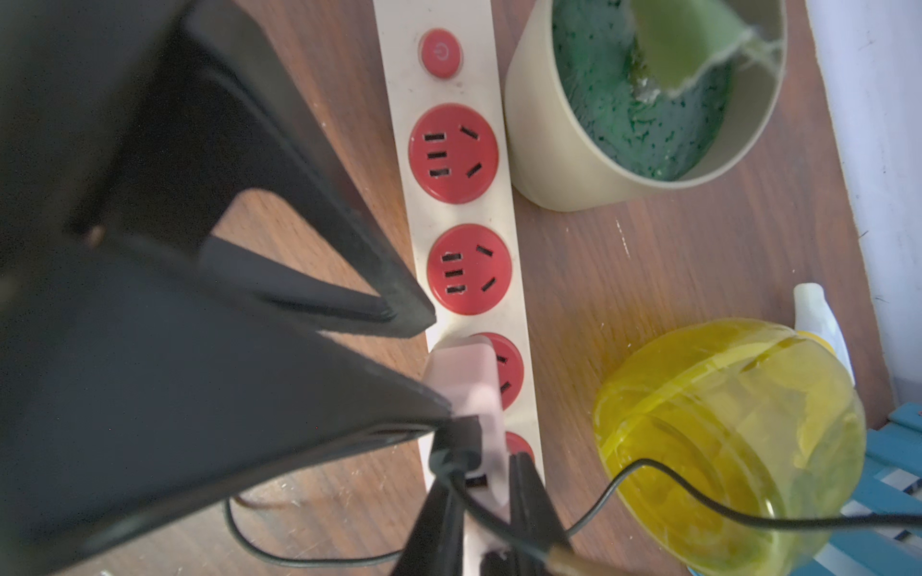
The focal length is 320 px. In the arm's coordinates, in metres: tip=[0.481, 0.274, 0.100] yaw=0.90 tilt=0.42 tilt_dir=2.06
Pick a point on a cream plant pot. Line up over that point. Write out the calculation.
Cream plant pot: at (548, 169)
Where the gripper would land: (472, 473)
Gap right in the image ~ 0.037 m
Gap up in the image ~ 0.093 m
Image right, in the arm's axes = (cos(yaw), sin(yaw)) = (cos(0.90), sin(0.90)) = (0.622, 0.783)
Image up, in the arm's axes = (-sin(yaw), cos(yaw)) = (-0.783, 0.622)
Move = gap right * image right + gap up * image up = 0.037 * (0.622, 0.783) + 0.093 * (-0.783, 0.622) = (-0.050, 0.087) m
New position = tip + move = (0.481, 0.274) + (-0.050, 0.087) = (0.431, 0.361) m
Length of the move = sqrt((-0.050)**2 + 0.087**2) = 0.100 m
Already lined up (within 0.02 m)? 0.100 >= 0.02, so no
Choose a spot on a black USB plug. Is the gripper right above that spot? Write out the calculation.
Black USB plug: at (459, 441)
Where the gripper would land: (472, 473)
Gap right in the image ~ -0.005 m
Gap up in the image ~ 0.015 m
Image right, in the arm's axes = (cos(yaw), sin(yaw)) = (cos(0.90), sin(0.90)) = (0.622, 0.783)
Image up, in the arm's axes = (-sin(yaw), cos(yaw)) = (-0.783, 0.622)
Move = gap right * image right + gap up * image up = -0.005 * (0.622, 0.783) + 0.015 * (-0.783, 0.622) = (-0.015, 0.005) m
New position = tip + move = (0.481, 0.274) + (-0.015, 0.005) = (0.466, 0.279) m
Length of the move = sqrt((-0.015)**2 + 0.005**2) = 0.016 m
Lined up (within 0.02 m)? 0.016 < 0.02, so yes
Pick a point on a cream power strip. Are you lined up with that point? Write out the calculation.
Cream power strip: at (399, 89)
Where the gripper would land: (472, 473)
Gap right in the image ~ -0.022 m
Gap up in the image ~ 0.121 m
Image right, in the arm's axes = (cos(yaw), sin(yaw)) = (cos(0.90), sin(0.90)) = (0.622, 0.783)
Image up, in the arm's axes = (-sin(yaw), cos(yaw)) = (-0.783, 0.622)
Move = gap right * image right + gap up * image up = -0.022 * (0.622, 0.783) + 0.121 * (-0.783, 0.622) = (-0.108, 0.058) m
New position = tip + move = (0.481, 0.274) + (-0.108, 0.058) = (0.373, 0.332) m
Length of the move = sqrt((-0.108)**2 + 0.058**2) = 0.123 m
Lined up (within 0.02 m)? 0.123 >= 0.02, so no
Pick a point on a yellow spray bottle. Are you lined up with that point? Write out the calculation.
Yellow spray bottle: at (722, 449)
Where the gripper would land: (472, 473)
Gap right in the image ~ 0.089 m
Gap up in the image ~ -0.003 m
Image right, in the arm's axes = (cos(yaw), sin(yaw)) = (cos(0.90), sin(0.90)) = (0.622, 0.783)
Image up, in the arm's axes = (-sin(yaw), cos(yaw)) = (-0.783, 0.622)
Move = gap right * image right + gap up * image up = 0.089 * (0.622, 0.783) + (-0.003) * (-0.783, 0.622) = (0.058, 0.068) m
New position = tip + move = (0.481, 0.274) + (0.058, 0.068) = (0.539, 0.342) m
Length of the move = sqrt(0.058**2 + 0.068**2) = 0.089 m
Lined up (within 0.02 m)? 0.089 >= 0.02, so no
